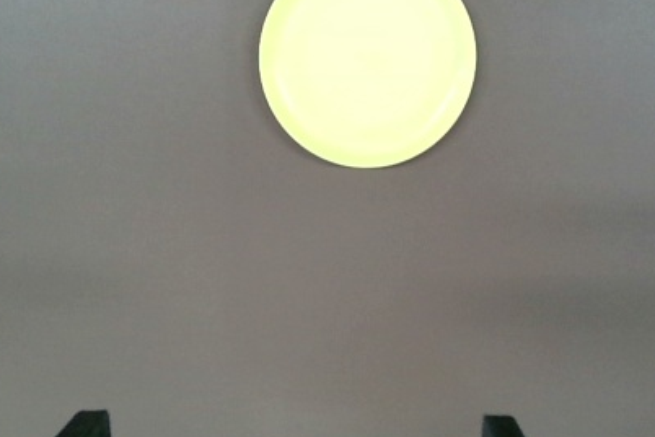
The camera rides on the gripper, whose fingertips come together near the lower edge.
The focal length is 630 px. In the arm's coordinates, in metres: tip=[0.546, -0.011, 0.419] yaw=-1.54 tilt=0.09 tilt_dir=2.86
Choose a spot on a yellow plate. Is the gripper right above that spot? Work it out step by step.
Yellow plate: at (367, 35)
Going straight down, the gripper lands at: (340, 174)
Error right in the image ≈ 0.026 m
Error up in the image ≈ 0.122 m
Image right, in the arm's axes = (cos(yaw), sin(yaw)) = (cos(-1.54), sin(-1.54)) = (0.031, -1.000)
Image up, in the arm's axes = (-sin(yaw), cos(yaw)) = (1.000, 0.031)
Move = error right × image right + error up × image up = 0.026 × (0.031, -1.000) + 0.122 × (1.000, 0.031) = (0.123, -0.022) m
Target = tip + move = (0.546, -0.011) + (0.123, -0.022) = (0.669, -0.033) m
Length of the move = √(0.123² + (-0.022)²) = 0.125 m
Lined up (within 0.02 m)? 0.125 ≥ 0.02, so no
